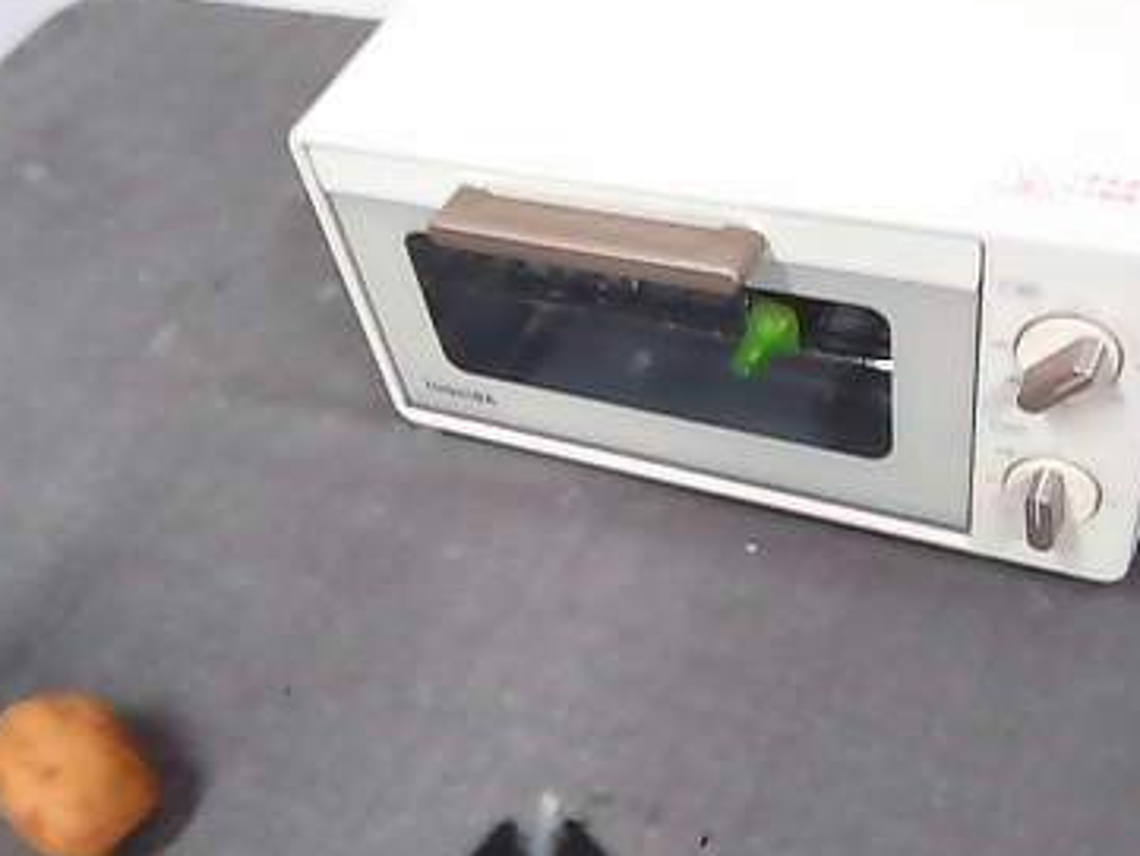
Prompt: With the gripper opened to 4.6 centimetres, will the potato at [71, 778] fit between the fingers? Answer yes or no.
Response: no

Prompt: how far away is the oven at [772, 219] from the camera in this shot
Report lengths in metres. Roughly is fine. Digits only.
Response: 0.52

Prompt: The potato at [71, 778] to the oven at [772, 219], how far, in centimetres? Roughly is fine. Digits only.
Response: 36

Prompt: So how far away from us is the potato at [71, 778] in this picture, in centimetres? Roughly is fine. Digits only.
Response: 60

